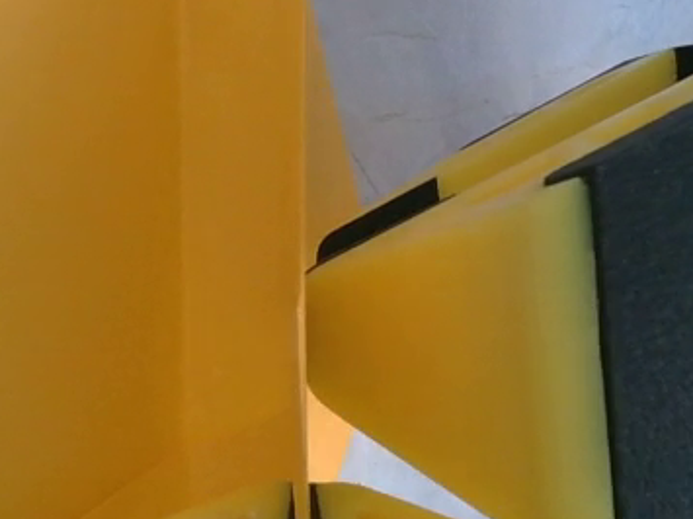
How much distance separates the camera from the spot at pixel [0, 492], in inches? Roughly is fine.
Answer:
4 inches
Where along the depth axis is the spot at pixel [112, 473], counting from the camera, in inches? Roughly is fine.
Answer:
4 inches
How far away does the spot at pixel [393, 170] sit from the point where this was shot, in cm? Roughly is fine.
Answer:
16 centimeters
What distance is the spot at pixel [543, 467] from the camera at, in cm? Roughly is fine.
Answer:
7 centimeters
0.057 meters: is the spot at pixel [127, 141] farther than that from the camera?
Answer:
yes
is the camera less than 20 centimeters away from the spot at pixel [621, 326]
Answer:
yes
